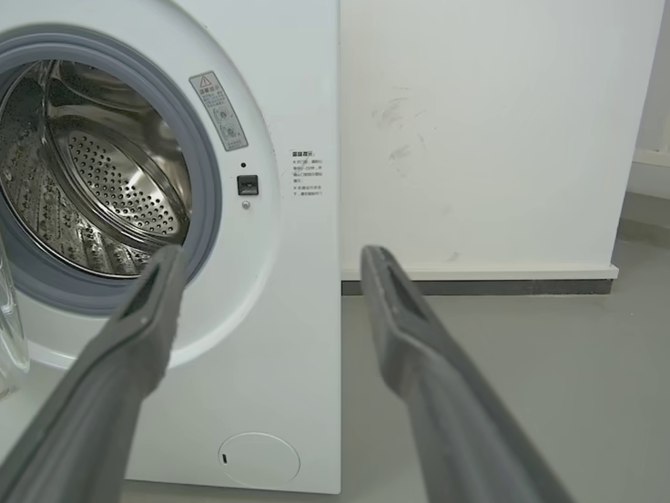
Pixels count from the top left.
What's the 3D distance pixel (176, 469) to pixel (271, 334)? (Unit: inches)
Roughly 12in
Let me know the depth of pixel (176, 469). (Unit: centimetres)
Roughly 65cm
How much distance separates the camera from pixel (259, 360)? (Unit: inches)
Roughly 22in
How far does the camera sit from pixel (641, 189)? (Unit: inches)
Roughly 58in
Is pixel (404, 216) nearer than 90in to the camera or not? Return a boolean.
True
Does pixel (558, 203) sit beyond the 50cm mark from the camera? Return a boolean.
True
